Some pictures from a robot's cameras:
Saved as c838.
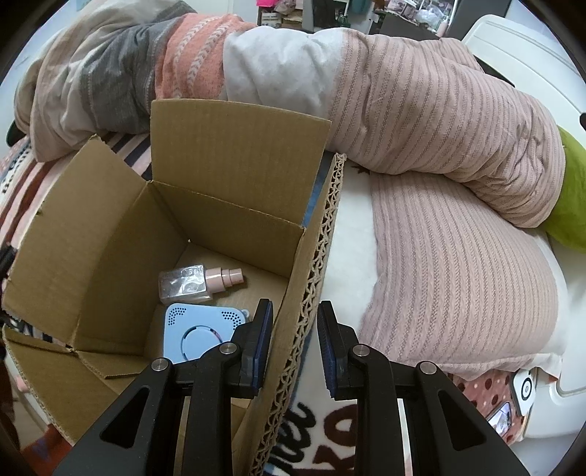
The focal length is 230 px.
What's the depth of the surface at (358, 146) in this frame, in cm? 25.0
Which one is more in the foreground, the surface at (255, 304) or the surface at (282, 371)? surface at (282, 371)
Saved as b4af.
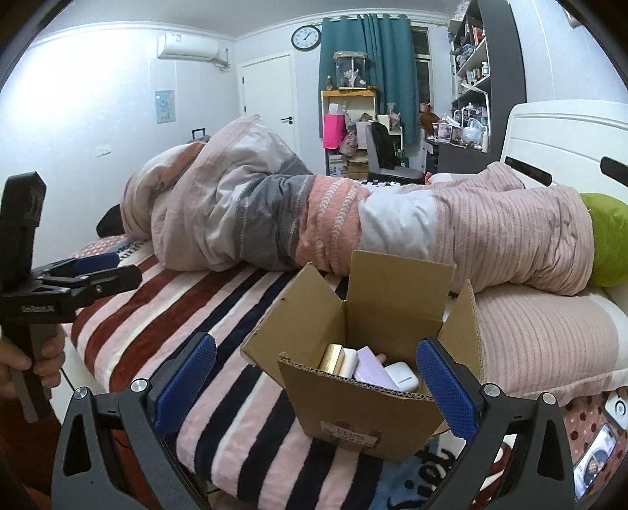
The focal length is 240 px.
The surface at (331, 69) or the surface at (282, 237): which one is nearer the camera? surface at (282, 237)
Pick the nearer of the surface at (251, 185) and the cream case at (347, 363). cream case at (347, 363)
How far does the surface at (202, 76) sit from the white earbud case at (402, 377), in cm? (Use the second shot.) 367.5
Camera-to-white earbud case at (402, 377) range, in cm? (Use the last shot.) 29.7
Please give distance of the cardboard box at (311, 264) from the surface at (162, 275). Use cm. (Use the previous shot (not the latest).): 17.6
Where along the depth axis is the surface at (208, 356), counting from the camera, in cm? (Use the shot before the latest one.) 7.2
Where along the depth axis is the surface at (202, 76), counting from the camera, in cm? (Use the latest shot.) 219.9
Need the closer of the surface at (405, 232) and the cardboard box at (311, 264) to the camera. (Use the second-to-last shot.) cardboard box at (311, 264)
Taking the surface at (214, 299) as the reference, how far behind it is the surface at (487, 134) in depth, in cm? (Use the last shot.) 53.4
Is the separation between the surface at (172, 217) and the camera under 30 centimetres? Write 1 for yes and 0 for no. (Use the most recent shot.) 0
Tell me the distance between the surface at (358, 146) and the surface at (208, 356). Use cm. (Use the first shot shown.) 26.9
